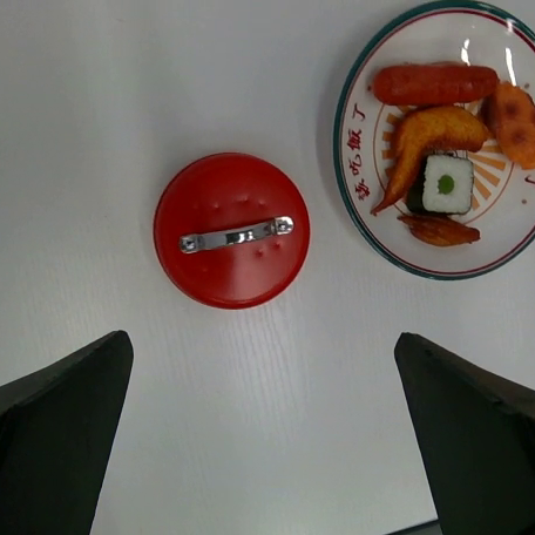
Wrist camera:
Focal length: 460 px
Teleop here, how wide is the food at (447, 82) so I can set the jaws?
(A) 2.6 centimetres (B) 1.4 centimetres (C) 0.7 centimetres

A

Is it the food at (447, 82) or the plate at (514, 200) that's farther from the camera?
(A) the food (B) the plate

B

